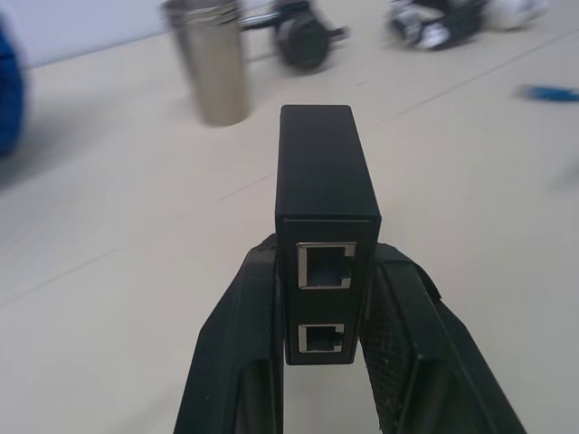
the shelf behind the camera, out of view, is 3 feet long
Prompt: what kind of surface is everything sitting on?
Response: a pale, off-white tabletop

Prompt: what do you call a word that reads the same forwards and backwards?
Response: it's called a palindrome.

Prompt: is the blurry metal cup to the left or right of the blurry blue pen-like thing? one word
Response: left

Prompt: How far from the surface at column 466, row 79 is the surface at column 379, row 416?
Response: 14 inches

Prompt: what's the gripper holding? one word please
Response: box

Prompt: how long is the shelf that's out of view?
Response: 3 feet long

